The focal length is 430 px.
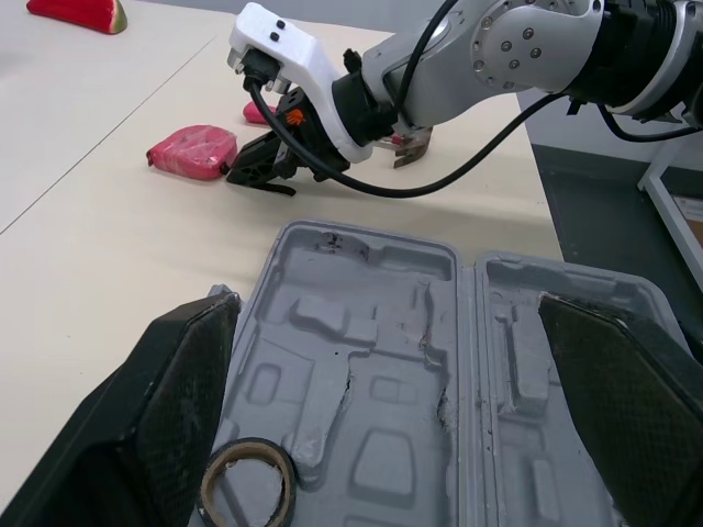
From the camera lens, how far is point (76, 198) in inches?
12.77

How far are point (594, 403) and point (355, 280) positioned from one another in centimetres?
20.6

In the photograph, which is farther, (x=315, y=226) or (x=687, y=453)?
(x=315, y=226)

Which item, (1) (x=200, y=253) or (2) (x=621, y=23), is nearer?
(2) (x=621, y=23)

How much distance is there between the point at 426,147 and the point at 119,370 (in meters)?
0.38

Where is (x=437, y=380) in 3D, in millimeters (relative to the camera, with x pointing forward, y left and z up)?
(233, -44, -61)

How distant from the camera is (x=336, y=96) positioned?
0.28 metres

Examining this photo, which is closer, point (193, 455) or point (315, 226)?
point (193, 455)

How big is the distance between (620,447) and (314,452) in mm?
143

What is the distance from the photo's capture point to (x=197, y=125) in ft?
1.26

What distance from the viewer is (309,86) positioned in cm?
26.7

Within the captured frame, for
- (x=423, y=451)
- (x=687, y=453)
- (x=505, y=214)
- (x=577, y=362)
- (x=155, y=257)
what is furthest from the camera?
(x=505, y=214)

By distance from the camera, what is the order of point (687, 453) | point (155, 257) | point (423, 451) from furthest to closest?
point (155, 257) > point (423, 451) > point (687, 453)

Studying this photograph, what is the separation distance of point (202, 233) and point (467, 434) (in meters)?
0.22

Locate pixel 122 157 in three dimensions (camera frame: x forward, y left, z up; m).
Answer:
(0.367, 0.198, 0.093)

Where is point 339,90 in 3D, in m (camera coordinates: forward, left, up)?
(0.274, 0.009, 0.111)

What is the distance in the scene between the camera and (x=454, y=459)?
0.628 feet

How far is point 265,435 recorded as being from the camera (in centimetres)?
20.2

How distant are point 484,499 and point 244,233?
222mm

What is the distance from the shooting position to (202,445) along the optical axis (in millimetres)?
75

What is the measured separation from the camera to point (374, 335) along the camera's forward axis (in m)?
0.24

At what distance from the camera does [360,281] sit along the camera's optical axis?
0.915ft

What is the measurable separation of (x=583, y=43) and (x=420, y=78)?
0.09 meters
